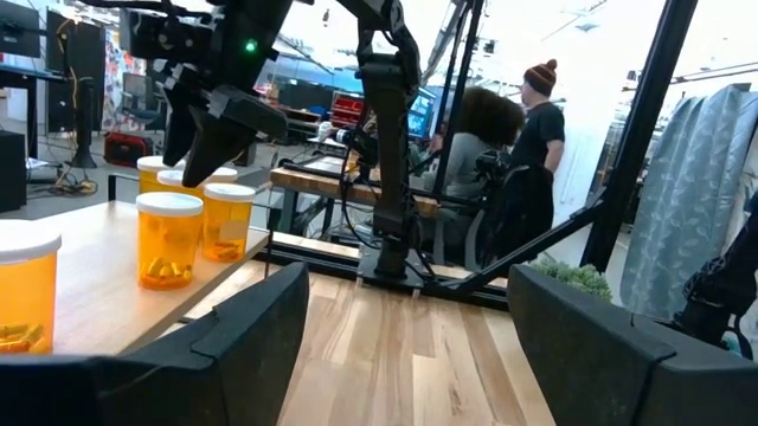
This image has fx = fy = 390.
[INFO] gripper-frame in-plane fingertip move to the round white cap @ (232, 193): 5.6 inches left; 1.6 inches down
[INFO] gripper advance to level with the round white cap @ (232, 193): 9.0 inches
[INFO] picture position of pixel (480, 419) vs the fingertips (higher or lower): lower
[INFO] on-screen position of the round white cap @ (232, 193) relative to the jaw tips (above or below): above
